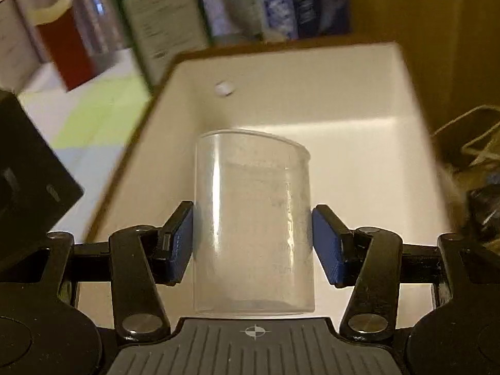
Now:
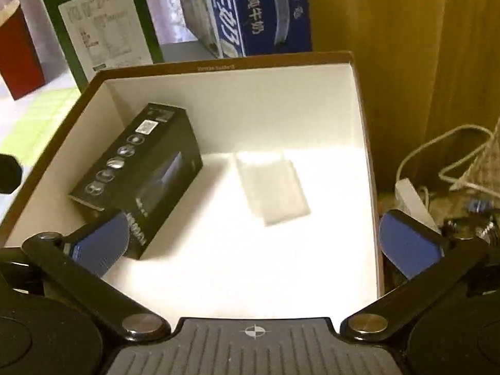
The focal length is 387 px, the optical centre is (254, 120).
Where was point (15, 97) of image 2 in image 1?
[68, 88]
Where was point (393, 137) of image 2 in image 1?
hidden
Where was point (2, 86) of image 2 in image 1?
[52, 79]
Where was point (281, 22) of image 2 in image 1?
[326, 12]
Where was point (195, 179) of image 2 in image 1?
hidden
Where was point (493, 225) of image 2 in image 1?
out of view
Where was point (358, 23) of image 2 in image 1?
[385, 13]
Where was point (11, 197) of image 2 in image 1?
[80, 176]
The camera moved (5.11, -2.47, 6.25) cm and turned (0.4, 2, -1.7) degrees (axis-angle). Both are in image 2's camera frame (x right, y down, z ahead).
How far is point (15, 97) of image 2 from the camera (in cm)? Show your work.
Match in image 1: (68, 88)
Lens distortion: too large to triangulate
Depth by eye ≈ 57.7 cm
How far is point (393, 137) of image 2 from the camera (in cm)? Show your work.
Match in image 1: hidden, so can't triangulate
Depth by eye ≈ 74.1 cm
